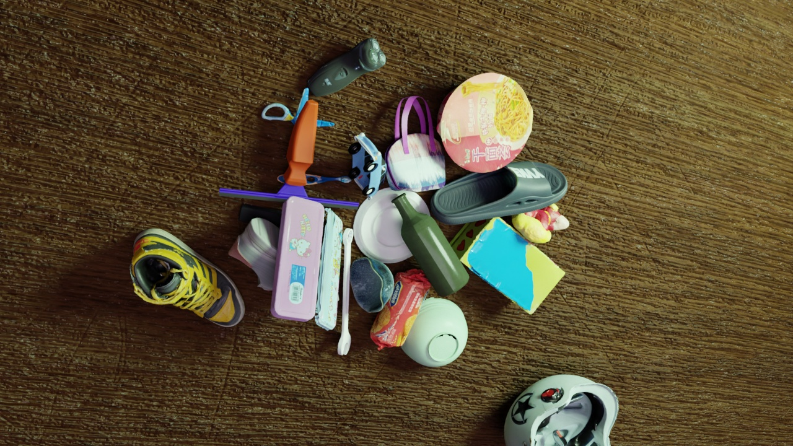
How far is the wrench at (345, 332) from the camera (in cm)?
109.9
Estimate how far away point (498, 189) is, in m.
1.04
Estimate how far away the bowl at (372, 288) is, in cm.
109.4
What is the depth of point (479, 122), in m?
1.01
